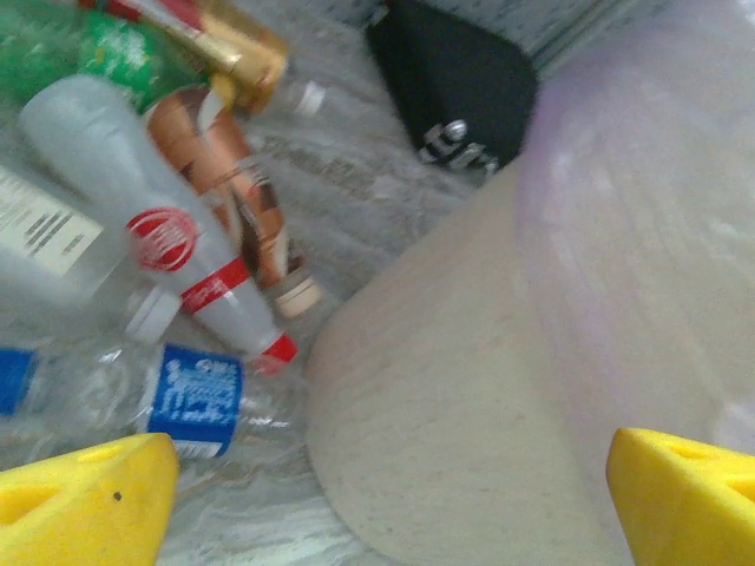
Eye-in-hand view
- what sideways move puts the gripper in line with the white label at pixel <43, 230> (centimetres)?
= left 16.4
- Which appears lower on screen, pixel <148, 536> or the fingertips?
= Pixel <148, 536>
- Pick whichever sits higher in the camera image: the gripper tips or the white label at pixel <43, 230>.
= The white label at pixel <43, 230>
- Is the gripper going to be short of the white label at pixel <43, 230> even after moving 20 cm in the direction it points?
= No
